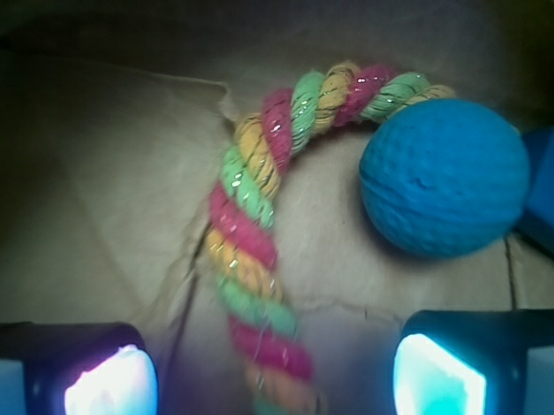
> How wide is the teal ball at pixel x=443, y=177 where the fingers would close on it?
3.9 centimetres.
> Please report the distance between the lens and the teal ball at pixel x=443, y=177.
6.6 centimetres.
